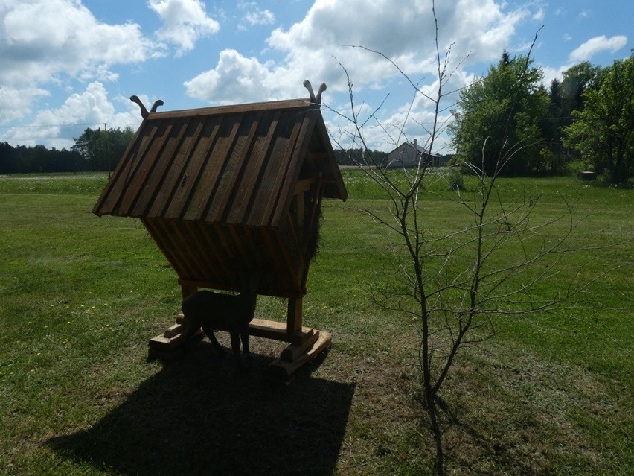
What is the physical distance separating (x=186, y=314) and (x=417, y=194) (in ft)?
9.64

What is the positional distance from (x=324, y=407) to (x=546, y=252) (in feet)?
8.76

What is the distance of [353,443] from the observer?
151 inches

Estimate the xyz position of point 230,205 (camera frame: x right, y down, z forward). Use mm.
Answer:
(-794, -300, 3848)

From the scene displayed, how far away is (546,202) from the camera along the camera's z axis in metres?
21.0

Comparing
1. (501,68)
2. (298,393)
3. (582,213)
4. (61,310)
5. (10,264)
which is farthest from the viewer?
(501,68)

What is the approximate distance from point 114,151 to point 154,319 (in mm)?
66975

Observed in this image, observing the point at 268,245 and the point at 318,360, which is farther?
the point at 318,360

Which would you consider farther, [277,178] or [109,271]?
[109,271]

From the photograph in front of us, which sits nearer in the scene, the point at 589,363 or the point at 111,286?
the point at 589,363

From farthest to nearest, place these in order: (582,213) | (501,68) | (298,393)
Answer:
(501,68) → (582,213) → (298,393)

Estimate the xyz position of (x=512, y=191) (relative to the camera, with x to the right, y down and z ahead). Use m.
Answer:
(10.87, -2.61, 23.39)

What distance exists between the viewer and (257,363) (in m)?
5.33

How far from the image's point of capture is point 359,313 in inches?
273

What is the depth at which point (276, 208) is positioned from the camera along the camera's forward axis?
3635 mm

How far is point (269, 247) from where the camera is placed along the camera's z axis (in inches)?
168

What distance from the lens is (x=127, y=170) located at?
182 inches

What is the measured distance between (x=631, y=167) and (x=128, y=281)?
120 feet

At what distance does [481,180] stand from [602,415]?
8.88 feet

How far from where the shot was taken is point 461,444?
3.81 m

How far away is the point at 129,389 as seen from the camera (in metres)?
4.75

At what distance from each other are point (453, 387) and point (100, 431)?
367 cm

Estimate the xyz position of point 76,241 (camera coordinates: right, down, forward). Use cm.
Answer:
(-730, 11, 1273)
